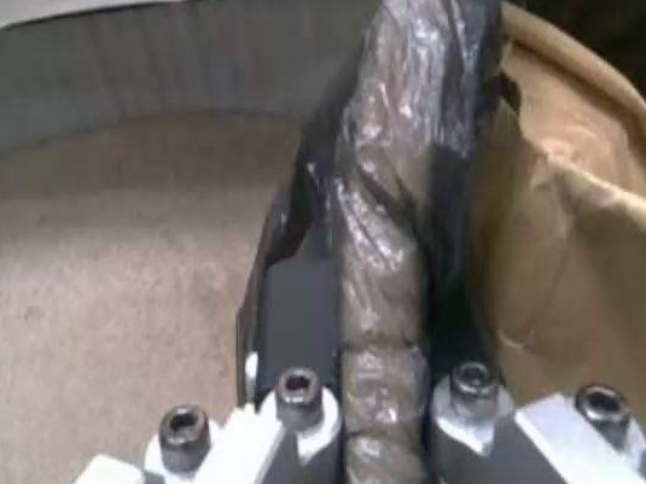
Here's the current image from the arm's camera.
> Find the depth of pixel (83, 359). Use inches. Return JSON.
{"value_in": 26.1}
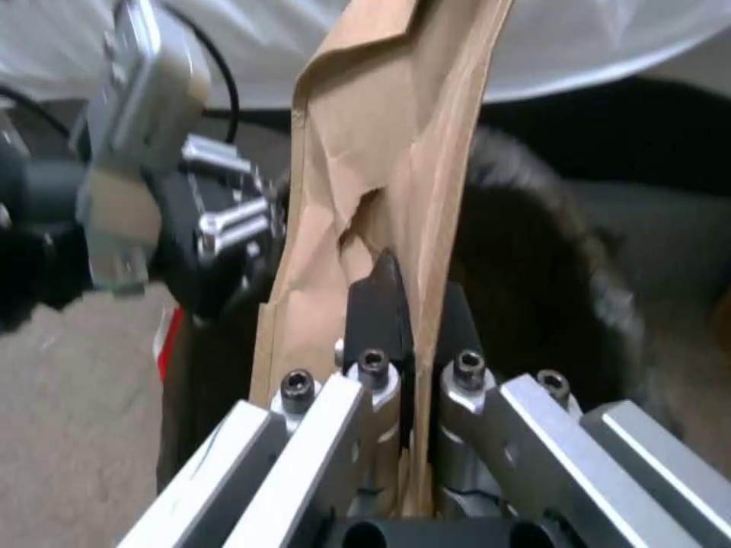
> Find the depth of pixel (611, 46). Use inches. Return JSON.
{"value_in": 16.9}
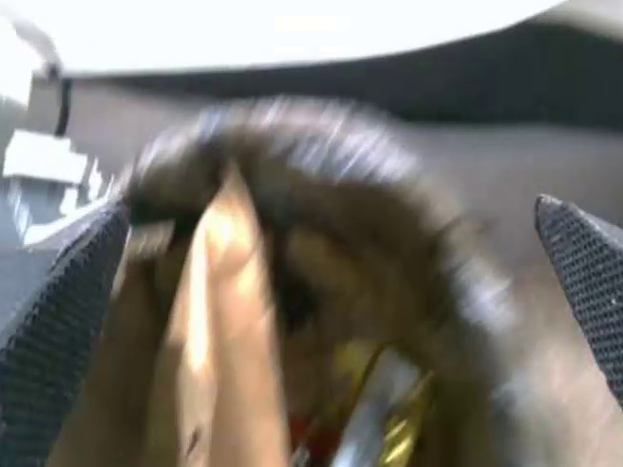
> Find the depth of the yellow wrapper located at (375, 434). Use inches. Return JSON.
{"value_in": 14.7}
